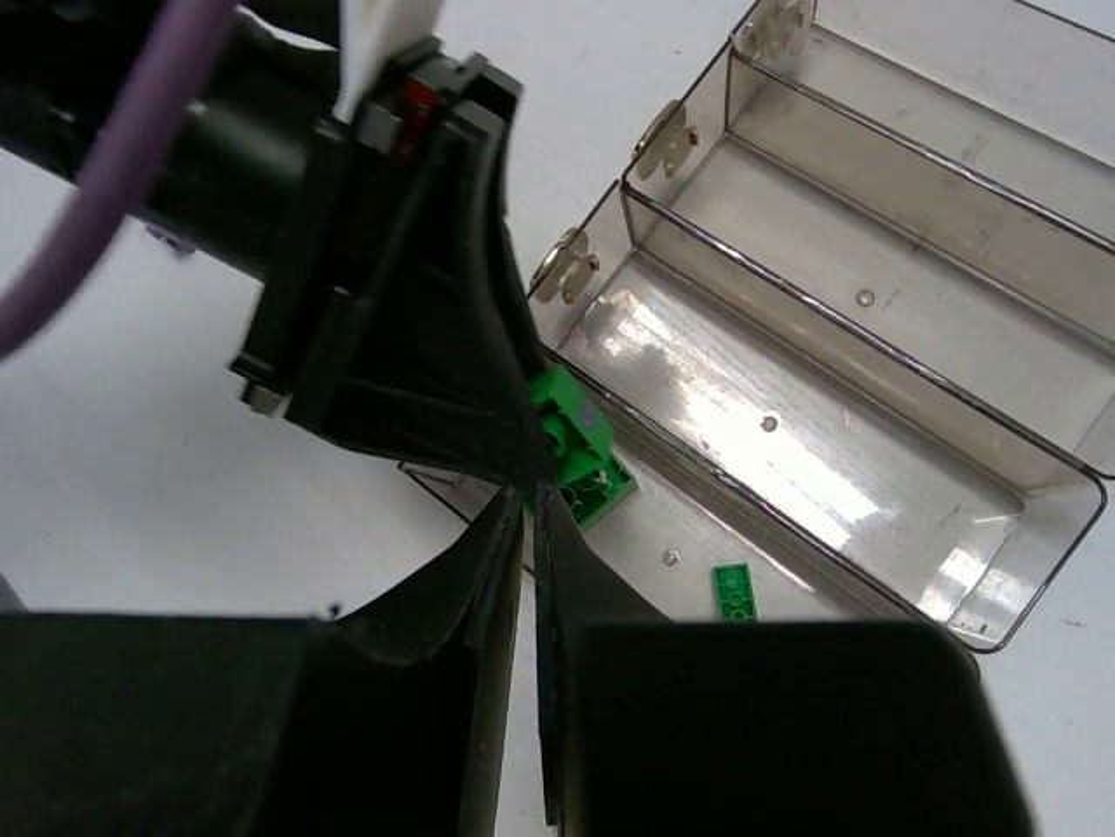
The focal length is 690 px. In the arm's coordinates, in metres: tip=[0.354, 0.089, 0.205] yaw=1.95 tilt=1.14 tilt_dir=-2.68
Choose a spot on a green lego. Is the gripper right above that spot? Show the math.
Green lego: at (594, 466)
Going straight down, the gripper lands at: (617, 556)
Gap right in the picture: about 0.005 m (measured in the arm's xy plane; from this camera angle, the point appears left of the landing spot)
Gap up in the picture: about 0.023 m
Picture right, in the arm's axes = (cos(yaw), sin(yaw)) = (cos(1.95), sin(1.95)) = (-0.370, 0.929)
Picture up, in the arm's axes = (-sin(yaw), cos(yaw)) = (-0.929, -0.370)
Move = gap right * picture right + gap up * picture up = 0.005 * (-0.370, 0.929) + 0.023 * (-0.929, -0.370) = (-0.023, -0.004) m
Goal = tip + move = (0.354, 0.089) + (-0.023, -0.004) = (0.331, 0.085) m
Distance to move = sqrt((-0.023)^2 + (-0.004)^2) = 0.023 m
Lined up (within 0.02 m)? 0.023 >= 0.02, so no
